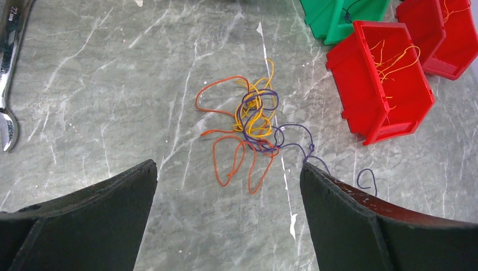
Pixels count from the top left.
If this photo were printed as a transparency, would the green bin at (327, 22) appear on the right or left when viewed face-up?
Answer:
Right
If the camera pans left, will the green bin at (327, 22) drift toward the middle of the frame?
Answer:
No
